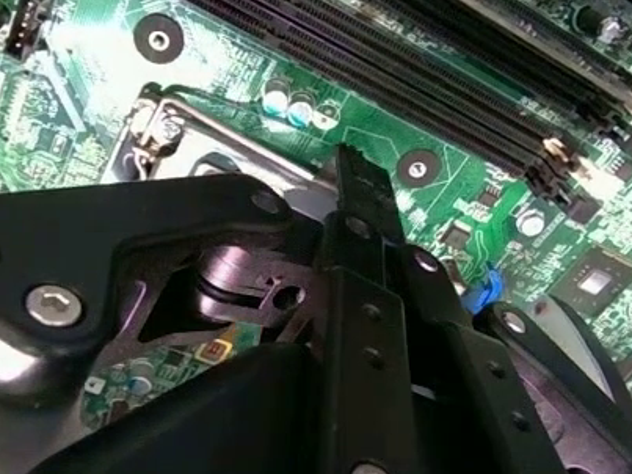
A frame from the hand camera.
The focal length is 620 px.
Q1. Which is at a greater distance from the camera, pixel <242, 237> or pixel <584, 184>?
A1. pixel <584, 184>

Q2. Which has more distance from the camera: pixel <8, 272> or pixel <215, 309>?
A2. pixel <215, 309>

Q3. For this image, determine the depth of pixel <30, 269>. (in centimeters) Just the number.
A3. 7.4

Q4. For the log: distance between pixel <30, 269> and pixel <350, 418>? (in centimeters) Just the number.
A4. 4.2

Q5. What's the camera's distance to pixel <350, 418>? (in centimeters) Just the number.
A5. 7.3

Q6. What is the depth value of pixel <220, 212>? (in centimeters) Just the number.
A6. 10.5

